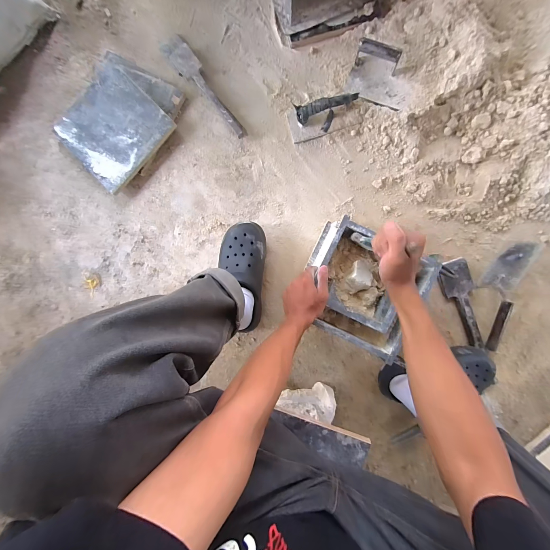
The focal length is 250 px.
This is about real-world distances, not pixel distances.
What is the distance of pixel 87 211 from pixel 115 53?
433mm

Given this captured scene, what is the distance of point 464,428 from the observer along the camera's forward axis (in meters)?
0.304

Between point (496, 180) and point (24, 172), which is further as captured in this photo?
point (24, 172)

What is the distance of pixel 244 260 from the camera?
0.586 m

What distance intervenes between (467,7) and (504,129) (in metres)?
0.287

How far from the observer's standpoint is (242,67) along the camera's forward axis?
2.208 ft

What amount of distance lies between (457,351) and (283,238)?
20.49 inches

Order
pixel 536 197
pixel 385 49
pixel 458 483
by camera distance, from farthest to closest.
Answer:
pixel 536 197 > pixel 385 49 > pixel 458 483

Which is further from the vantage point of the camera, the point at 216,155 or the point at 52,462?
the point at 216,155

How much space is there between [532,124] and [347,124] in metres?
0.419

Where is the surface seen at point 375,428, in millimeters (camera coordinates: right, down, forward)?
(274, 419, 682)

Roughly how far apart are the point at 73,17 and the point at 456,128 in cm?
108.3

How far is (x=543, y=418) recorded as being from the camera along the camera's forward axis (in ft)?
2.240

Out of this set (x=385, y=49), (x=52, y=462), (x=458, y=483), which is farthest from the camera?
(x=385, y=49)

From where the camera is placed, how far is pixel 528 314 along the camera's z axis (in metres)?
0.669

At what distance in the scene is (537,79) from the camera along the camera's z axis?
597 millimetres

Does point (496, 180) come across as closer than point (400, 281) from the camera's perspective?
No

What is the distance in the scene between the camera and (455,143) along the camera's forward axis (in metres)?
0.649

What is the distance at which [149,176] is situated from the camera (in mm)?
690

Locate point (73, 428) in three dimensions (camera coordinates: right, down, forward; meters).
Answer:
(-0.127, 0.097, 0.158)

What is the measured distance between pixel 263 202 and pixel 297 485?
0.585 meters

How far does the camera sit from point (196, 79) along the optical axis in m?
0.652

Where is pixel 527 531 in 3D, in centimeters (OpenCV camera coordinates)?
(23.0, 23.3, 22.8)
